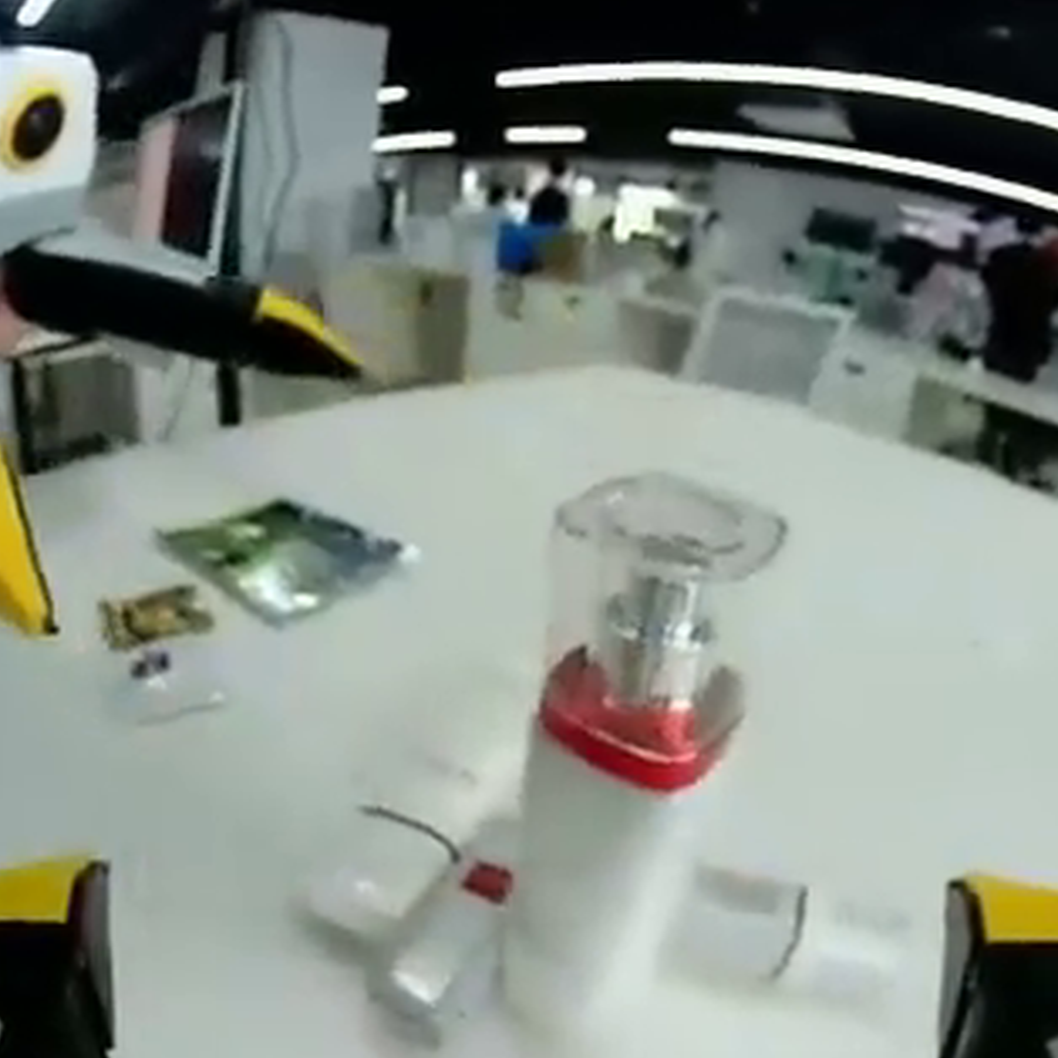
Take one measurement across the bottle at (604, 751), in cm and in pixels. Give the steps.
Actual size: about 3.8 cm
Edges: (535, 736), (716, 777)
Size in pixels = sqrt((716 - 535)^2 + (777 - 736)^2) = 186 px
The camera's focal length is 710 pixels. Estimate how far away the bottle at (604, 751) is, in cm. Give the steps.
Distance = focal length * actual size / size in pixels = 710 * 3.8 / 186 = 14.5 cm
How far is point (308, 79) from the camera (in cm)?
356.0
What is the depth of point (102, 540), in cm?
45.7
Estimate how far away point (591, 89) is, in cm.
422.9
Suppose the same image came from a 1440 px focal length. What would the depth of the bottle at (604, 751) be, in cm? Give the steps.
Distance = focal length * actual size / size in pixels = 1440 * 3.8 / 186 = 29.4 cm
